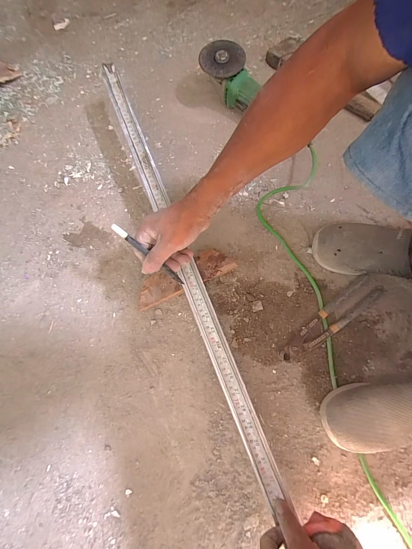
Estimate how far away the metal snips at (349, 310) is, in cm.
46.9
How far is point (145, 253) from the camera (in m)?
0.376
